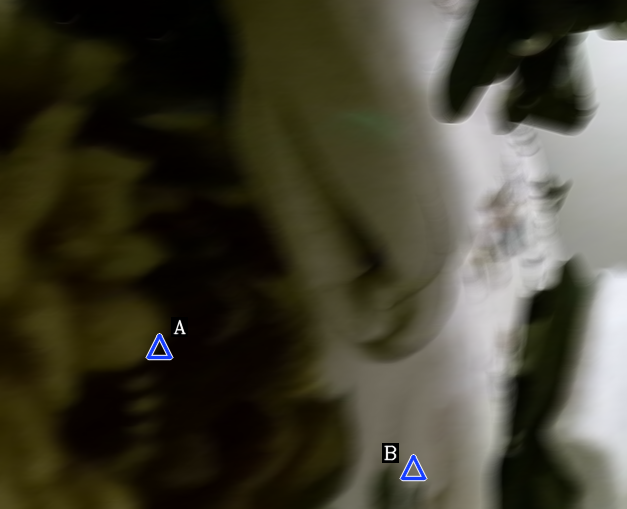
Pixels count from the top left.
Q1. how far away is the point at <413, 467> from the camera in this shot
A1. About 0.116 m.

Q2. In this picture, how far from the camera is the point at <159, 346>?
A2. About 0.059 m.

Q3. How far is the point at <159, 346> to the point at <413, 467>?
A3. About 0.111 m.

